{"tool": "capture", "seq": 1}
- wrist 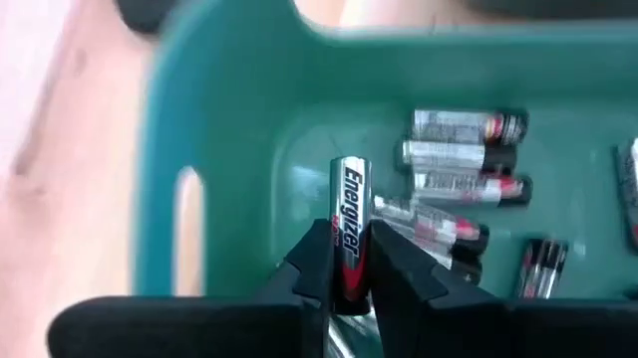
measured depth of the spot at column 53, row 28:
6.6 inches
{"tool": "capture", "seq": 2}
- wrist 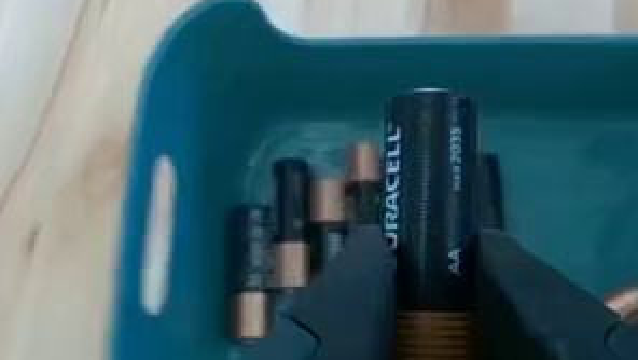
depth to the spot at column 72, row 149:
11.3 inches
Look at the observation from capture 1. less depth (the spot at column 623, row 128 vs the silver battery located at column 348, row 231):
The silver battery located at column 348, row 231
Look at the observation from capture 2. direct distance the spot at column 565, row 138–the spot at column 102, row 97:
7.4 inches
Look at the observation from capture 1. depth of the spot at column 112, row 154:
6.3 inches
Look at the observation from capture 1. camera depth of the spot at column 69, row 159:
6.3 inches
